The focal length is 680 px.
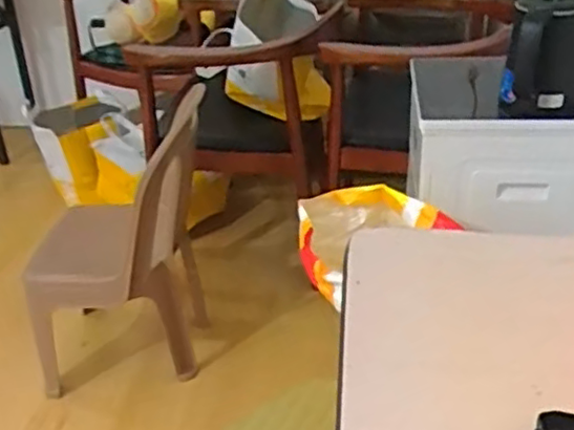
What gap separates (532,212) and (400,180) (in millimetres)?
522

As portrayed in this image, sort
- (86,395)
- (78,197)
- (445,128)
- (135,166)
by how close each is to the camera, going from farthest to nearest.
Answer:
1. (78,197)
2. (135,166)
3. (86,395)
4. (445,128)

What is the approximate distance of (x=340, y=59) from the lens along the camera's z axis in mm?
1628

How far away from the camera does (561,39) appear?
1.08m

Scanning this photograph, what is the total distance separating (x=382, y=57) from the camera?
1570mm

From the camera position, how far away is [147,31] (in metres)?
2.34

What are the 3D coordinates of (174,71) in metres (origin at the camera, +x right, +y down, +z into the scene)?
(-0.373, -0.476, 2.266)

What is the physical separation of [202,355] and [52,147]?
97.6cm

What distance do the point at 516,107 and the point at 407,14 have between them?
3.396 ft

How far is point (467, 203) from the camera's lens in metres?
1.21

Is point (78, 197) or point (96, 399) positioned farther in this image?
point (78, 197)

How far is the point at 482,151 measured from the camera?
1.13 metres

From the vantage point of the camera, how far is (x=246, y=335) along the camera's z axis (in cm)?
178.5

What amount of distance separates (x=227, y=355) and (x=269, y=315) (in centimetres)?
16.2

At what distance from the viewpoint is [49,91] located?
106.35 inches

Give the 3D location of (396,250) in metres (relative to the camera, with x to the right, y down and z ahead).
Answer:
(0.113, 0.036, 0.704)

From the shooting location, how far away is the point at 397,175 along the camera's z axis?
1687mm

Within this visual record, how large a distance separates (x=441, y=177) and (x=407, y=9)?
3.448ft

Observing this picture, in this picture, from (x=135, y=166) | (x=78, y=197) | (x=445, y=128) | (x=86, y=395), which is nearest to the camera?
(x=445, y=128)

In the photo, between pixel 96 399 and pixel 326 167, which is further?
pixel 326 167

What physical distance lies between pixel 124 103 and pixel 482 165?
1.62m

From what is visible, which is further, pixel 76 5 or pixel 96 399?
pixel 76 5

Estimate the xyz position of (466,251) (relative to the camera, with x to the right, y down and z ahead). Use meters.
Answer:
(0.181, 0.037, 0.686)
